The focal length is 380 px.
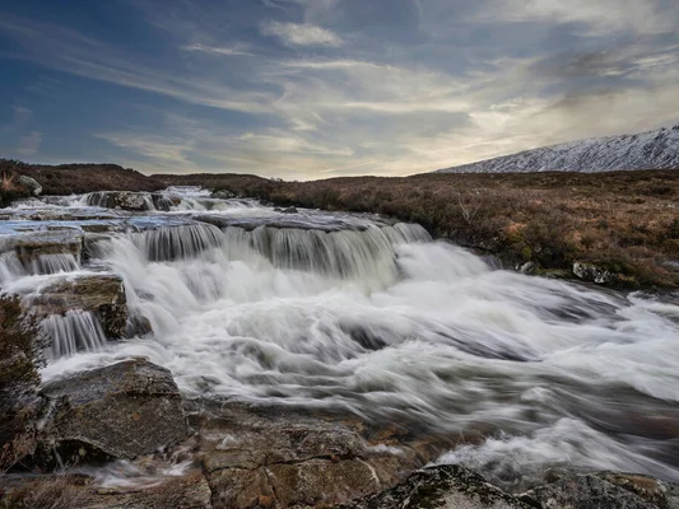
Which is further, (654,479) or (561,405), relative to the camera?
(561,405)

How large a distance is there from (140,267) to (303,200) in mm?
14391

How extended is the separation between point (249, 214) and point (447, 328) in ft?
38.4

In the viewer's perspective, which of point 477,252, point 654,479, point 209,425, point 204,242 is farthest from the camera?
point 477,252

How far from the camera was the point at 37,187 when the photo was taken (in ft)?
62.6

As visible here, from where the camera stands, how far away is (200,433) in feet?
14.1

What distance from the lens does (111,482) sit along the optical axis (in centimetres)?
336

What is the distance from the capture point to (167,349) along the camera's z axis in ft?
23.3

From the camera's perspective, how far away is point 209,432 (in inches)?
172

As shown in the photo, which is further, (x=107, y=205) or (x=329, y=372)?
(x=107, y=205)

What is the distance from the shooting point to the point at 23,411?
365 centimetres

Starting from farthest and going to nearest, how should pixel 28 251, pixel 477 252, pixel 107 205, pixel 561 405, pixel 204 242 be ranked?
pixel 107 205, pixel 477 252, pixel 204 242, pixel 28 251, pixel 561 405

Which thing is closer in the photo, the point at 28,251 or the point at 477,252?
the point at 28,251

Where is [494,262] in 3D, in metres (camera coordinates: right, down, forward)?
(5.97, 0.32, 14.75)

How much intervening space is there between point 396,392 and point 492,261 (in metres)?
9.99

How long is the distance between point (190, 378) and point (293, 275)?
21.1 feet

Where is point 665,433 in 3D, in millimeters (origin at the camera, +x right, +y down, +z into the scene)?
(4595, 2524, 5451)

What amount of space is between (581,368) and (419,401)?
389 centimetres

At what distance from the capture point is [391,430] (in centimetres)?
494

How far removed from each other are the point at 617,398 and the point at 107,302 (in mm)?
8955

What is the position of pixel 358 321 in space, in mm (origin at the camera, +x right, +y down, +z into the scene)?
(469, 1661, 9456)

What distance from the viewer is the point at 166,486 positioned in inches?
131

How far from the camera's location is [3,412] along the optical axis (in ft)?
11.5
